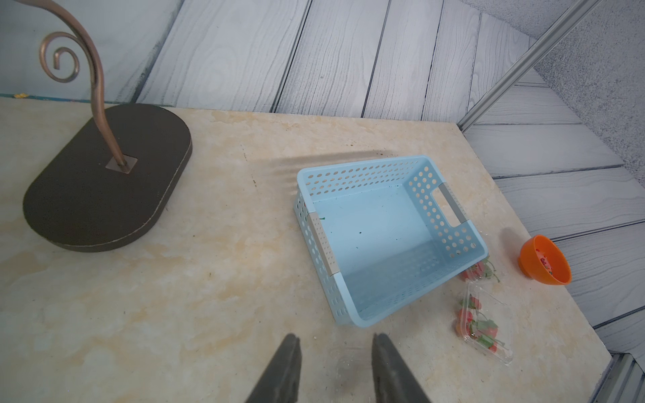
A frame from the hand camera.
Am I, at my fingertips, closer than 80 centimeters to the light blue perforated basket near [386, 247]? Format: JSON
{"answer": true}
